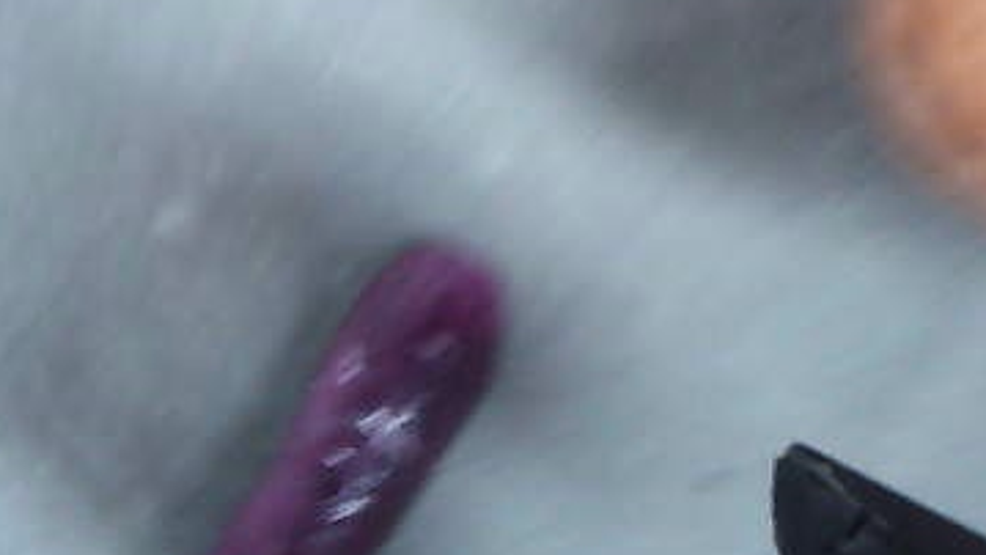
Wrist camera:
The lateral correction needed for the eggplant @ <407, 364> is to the right.
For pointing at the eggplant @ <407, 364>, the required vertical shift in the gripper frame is down.
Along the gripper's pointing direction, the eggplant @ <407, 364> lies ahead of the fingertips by 0.18 m.
